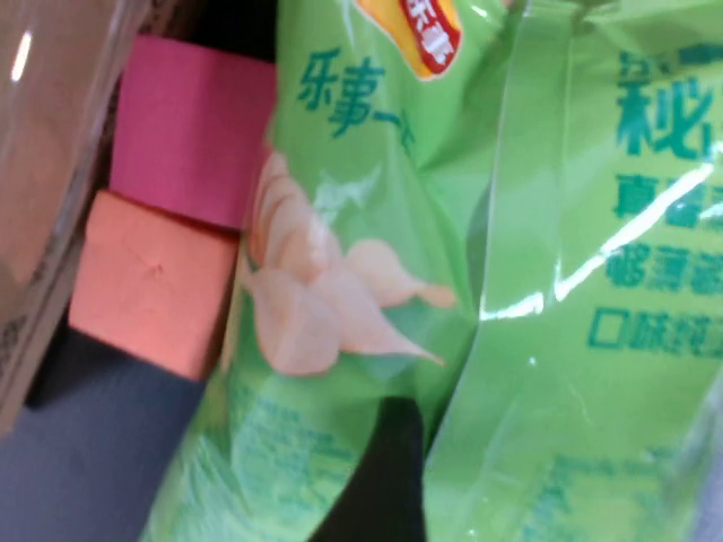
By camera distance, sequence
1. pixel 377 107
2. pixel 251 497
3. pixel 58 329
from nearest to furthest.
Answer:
pixel 377 107
pixel 251 497
pixel 58 329

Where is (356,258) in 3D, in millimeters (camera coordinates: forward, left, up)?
(110, 0, 4)

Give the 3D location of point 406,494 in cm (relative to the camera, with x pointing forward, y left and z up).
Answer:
(7.9, -0.6, -2.5)

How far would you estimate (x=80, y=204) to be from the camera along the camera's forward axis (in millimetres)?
164

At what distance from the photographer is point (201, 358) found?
159 mm

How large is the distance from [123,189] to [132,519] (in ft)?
0.393

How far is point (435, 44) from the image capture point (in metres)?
0.114

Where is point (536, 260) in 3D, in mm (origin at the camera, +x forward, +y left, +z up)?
(110, -29, 3)

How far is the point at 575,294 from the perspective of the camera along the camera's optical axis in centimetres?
11.0

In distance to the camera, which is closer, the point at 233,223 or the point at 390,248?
the point at 390,248

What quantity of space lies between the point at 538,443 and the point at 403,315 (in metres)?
0.034

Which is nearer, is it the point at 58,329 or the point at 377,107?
the point at 377,107

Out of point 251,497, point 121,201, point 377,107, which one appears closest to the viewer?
point 377,107

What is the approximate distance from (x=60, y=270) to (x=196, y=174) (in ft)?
0.174

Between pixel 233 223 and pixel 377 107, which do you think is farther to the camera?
pixel 233 223

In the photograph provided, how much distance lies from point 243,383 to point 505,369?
0.152ft

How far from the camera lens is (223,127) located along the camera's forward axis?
14.6 centimetres

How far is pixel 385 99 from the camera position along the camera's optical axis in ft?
0.353

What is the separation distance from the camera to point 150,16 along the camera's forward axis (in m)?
0.148

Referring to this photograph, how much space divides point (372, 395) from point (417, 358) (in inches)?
0.41

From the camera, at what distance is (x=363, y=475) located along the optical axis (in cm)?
8.3

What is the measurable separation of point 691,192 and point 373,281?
0.170 feet

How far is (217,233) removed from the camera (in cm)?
15.1
